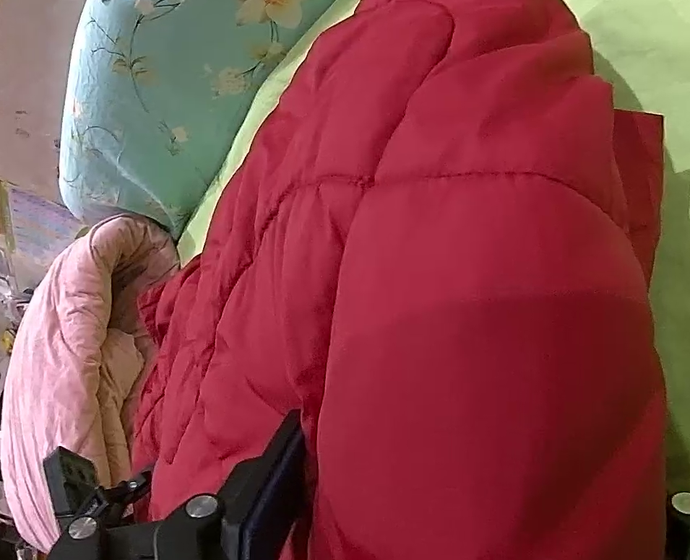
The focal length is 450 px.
Operator: Estimate how far from the lens the surface at 576,188 is. Use cm. Digits only.
Robot: 7.6
Operator: Estimate how far from the lens the surface at 558,273 is. Use cm. Digits only.
Robot: 6.9
Operator: Estimate how far from the lens the surface at 169,186 is. Use cm. Digits only.
Robot: 76.7
Operator: Estimate how far from the lens the surface at 395,138 is. Use cm. Digits only.
Robot: 10.1
